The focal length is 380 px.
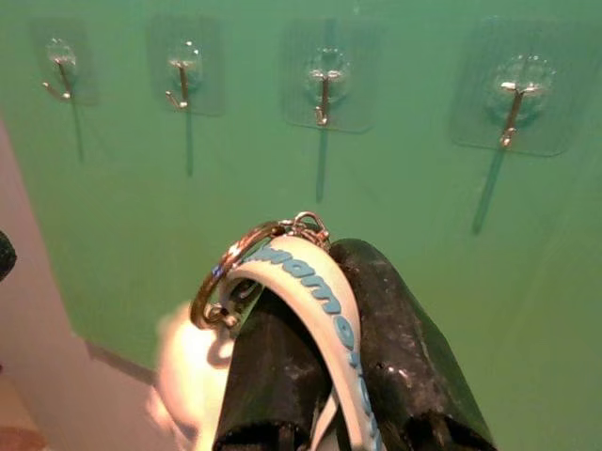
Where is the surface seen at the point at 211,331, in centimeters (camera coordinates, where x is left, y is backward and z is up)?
(2.1, -8.8, -2.5)

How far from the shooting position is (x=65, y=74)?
29.8 centimetres

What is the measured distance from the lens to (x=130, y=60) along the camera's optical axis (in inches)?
10.45

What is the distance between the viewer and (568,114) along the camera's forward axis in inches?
6.78

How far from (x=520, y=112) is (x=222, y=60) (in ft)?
0.560

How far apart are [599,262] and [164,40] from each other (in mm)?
282

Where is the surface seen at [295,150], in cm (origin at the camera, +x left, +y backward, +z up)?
(0.3, -24.0, 4.5)

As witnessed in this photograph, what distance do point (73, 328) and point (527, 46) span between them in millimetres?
535

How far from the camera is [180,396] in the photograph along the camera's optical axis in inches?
3.35

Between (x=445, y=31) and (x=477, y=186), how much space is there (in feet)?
0.259

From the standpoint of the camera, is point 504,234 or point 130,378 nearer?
point 504,234

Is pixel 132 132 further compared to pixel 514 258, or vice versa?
pixel 132 132

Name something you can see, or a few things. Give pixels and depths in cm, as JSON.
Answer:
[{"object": "keys", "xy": [283, 272], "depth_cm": 6.5}, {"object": "hooks", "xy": [322, 94], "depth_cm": 21.9}]

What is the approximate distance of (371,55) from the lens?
0.200 metres

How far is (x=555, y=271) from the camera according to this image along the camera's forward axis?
0.654 feet

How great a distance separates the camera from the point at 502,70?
0.177 metres

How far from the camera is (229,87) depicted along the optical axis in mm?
242

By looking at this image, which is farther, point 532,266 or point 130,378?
point 130,378
